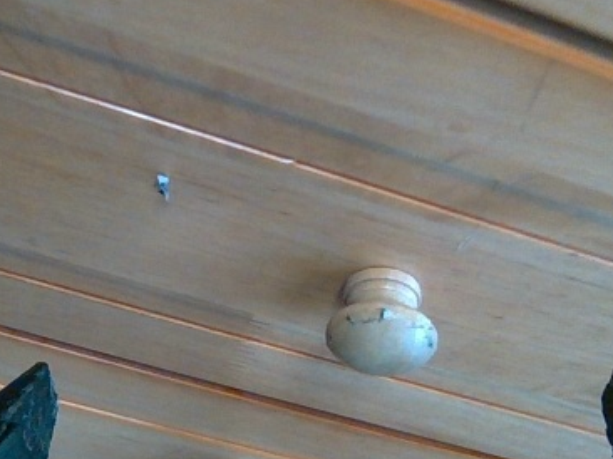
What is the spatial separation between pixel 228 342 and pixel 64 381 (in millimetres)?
70

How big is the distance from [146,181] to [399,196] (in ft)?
0.176

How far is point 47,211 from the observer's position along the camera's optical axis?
0.153 m

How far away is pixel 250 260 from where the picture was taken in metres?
0.159

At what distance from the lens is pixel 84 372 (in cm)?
21.3

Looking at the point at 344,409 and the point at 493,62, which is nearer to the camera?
the point at 493,62

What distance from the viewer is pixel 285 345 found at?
0.615 ft

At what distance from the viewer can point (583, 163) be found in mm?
128

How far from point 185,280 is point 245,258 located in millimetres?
19

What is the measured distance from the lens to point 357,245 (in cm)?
15.2

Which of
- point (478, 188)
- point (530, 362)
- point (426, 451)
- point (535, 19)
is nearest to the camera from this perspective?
point (535, 19)

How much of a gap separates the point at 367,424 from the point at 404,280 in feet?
0.278

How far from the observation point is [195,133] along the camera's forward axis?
13.1cm

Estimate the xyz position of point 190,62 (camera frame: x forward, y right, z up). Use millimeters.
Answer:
(119, -21, 30)

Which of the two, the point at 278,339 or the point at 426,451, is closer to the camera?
the point at 278,339

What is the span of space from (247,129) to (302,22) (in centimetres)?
2.6

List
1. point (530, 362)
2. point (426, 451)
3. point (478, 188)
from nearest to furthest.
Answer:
point (478, 188) → point (530, 362) → point (426, 451)

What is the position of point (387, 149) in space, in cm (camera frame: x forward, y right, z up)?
(13.0, 1.6, 1.5)

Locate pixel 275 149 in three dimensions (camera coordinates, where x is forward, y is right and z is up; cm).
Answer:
(13.3, -0.6, 1.6)

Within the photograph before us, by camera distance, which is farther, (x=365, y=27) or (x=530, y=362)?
(x=530, y=362)

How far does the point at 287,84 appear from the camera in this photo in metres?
0.121

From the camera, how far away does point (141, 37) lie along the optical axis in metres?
0.116

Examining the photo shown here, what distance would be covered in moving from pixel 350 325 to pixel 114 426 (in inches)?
5.38
